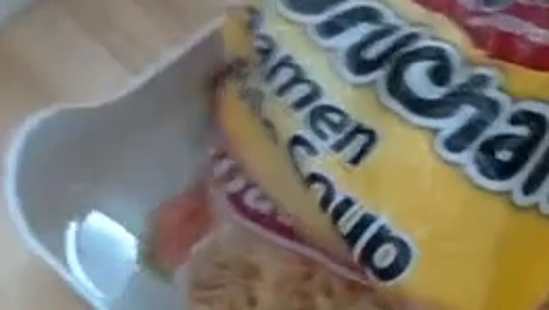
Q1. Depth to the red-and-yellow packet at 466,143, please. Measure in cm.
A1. 8.5 cm

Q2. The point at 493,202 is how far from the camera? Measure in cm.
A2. 8.1 cm

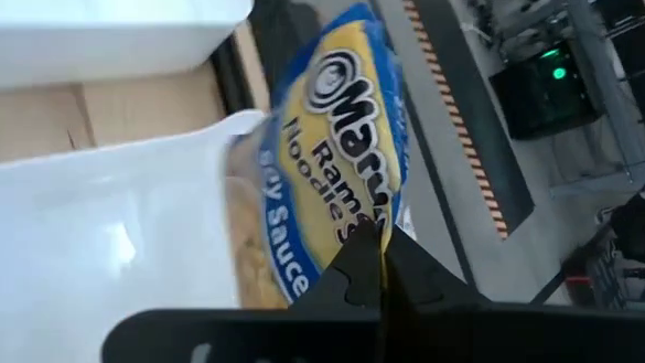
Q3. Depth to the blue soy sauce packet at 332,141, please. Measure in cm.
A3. 11.4 cm

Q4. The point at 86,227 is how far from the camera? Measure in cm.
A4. 22.5 cm

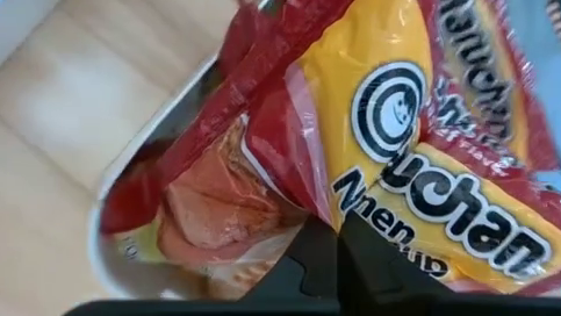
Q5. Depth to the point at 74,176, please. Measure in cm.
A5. 16.5 cm

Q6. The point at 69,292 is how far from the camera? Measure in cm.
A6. 16.3 cm

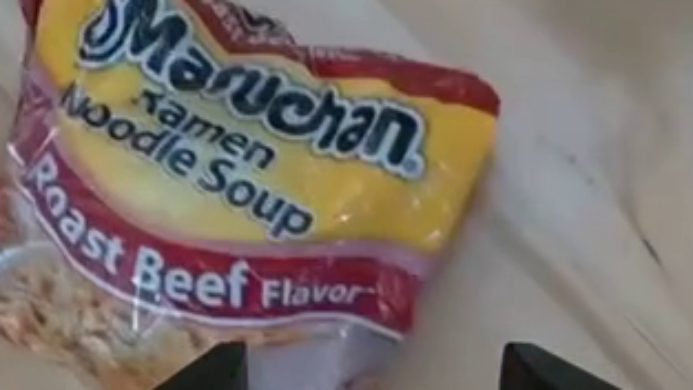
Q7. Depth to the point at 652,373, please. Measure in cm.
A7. 16.8 cm

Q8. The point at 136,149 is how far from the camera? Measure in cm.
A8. 15.9 cm

